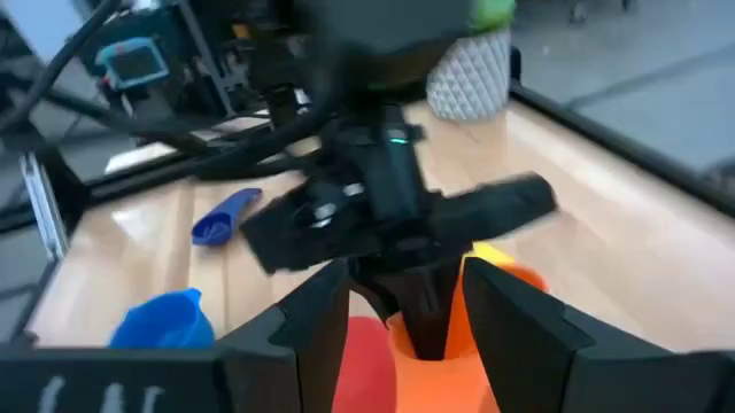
the blue cup located at (167,322) horizontal offset from tool tip (millimeters): 202 to the left
axial distance tip to the blue cup located at (167,322) (millimeters): 192
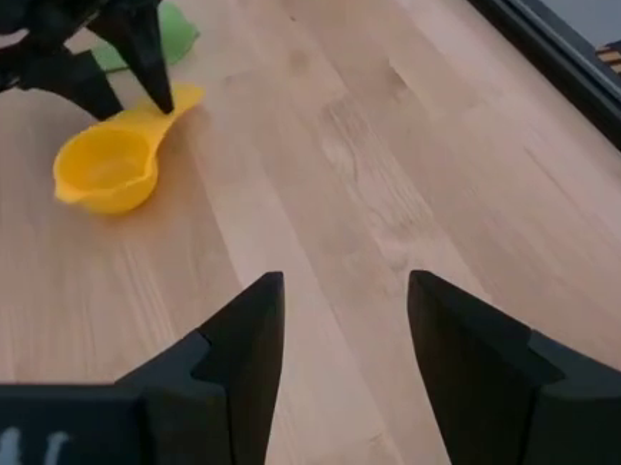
the yellow cup located at (105,166) horizontal offset from tool tip (millimeters): 153 to the left
axial distance tip to the yellow cup located at (105,166) (millimeters): 230
